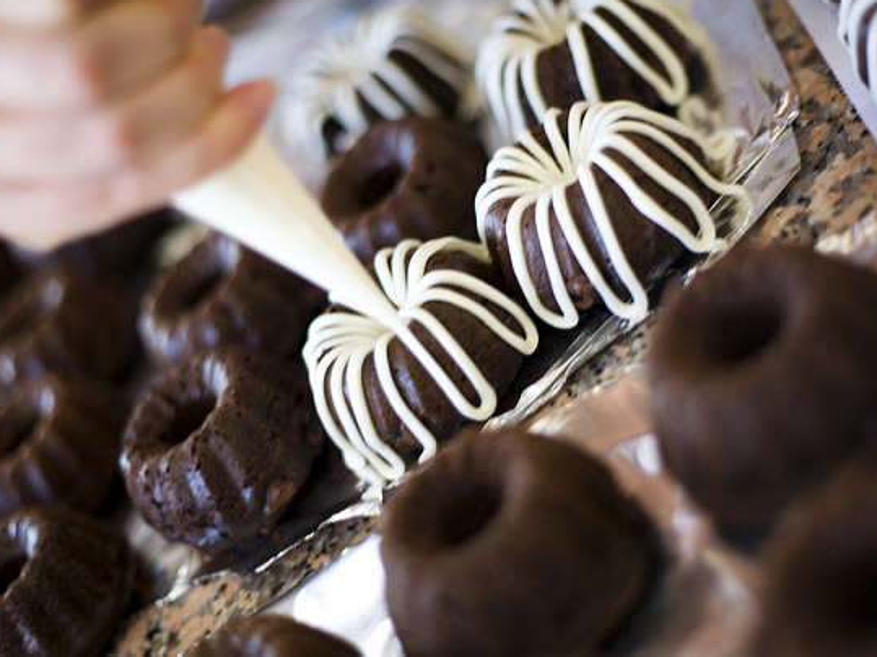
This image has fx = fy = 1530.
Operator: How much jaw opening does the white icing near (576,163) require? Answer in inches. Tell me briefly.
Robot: The white icing near (576,163) is approximately 3.7 inches in width.
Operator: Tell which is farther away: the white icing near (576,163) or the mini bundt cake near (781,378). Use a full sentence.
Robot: As for the white icing near (576,163) and the mini bundt cake near (781,378), the farther away is the white icing.
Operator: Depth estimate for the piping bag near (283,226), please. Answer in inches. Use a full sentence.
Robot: Relative to the camera, the piping bag near (283,226) sits at a depth of 21.9 inches.
